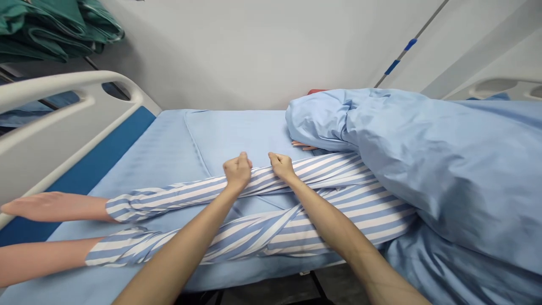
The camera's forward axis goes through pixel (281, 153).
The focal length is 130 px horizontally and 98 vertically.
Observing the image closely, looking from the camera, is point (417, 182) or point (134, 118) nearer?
point (417, 182)

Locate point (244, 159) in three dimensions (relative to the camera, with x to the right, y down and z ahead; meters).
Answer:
(-0.084, 0.019, 0.298)

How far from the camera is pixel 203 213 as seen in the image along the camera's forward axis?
23.5 cm

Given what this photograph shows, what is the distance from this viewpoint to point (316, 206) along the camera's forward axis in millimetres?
289

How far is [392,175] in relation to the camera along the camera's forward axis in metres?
0.30

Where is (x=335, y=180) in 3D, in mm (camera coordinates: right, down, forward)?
(166, 110, 405)

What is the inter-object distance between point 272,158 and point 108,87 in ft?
4.51

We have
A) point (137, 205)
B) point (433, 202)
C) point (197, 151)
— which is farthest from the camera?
point (197, 151)

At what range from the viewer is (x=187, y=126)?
64.0 centimetres

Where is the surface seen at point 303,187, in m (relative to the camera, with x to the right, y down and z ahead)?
(0.053, 0.110, 0.321)

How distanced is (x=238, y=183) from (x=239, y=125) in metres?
0.49

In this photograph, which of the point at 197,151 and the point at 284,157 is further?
the point at 197,151

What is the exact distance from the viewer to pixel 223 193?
0.864 feet

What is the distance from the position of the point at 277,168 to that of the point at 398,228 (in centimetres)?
35.2

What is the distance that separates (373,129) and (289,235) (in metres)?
0.37

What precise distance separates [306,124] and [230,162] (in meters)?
0.33

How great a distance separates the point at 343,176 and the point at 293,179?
184 mm

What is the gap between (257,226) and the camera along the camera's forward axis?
1.009 feet

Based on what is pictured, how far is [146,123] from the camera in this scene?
2.037ft

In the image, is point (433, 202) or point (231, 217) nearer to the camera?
point (433, 202)

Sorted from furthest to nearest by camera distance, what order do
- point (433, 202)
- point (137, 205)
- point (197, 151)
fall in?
point (197, 151) > point (137, 205) > point (433, 202)

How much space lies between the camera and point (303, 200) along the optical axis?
314 millimetres

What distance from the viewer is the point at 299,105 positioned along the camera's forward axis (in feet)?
1.71
